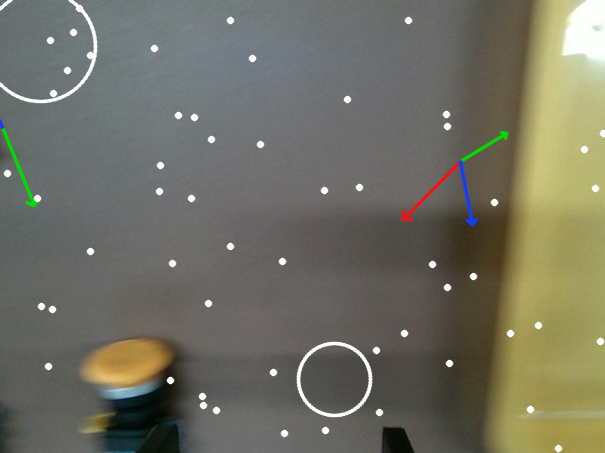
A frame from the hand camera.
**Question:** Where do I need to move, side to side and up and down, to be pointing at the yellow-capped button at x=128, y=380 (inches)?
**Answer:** Left 3.2in, then up 0.1in.

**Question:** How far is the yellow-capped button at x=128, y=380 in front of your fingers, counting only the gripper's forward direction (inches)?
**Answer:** Around 2.6in.

